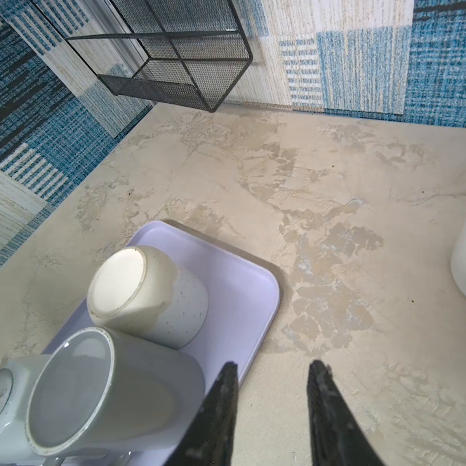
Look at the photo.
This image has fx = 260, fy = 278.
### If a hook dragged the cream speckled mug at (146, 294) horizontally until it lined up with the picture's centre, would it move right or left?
right

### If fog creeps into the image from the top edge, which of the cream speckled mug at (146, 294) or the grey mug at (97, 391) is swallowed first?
the cream speckled mug

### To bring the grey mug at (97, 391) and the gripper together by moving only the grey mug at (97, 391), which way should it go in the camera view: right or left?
right

